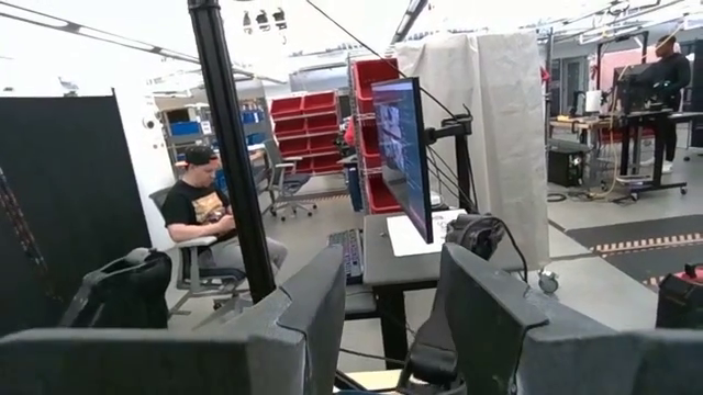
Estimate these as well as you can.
1. Compute the depth of the point at [493, 57] in camera coordinates.
7.1 ft.
2. dist the point at [383, 309] to the point at [357, 316]?
0.3 ft.
3. Please tell me the depth of the point at [383, 309] as seen from the camera.
3.3 ft.
